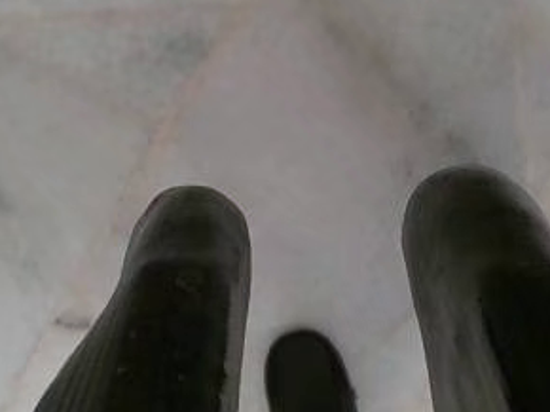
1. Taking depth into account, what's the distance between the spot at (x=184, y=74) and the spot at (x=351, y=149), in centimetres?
15.5
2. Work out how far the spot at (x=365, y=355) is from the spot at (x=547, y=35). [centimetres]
31.3
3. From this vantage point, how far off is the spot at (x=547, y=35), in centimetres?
65.0
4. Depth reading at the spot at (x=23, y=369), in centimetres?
64.9
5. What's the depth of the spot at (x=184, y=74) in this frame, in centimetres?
65.4
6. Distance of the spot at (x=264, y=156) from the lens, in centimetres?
65.0
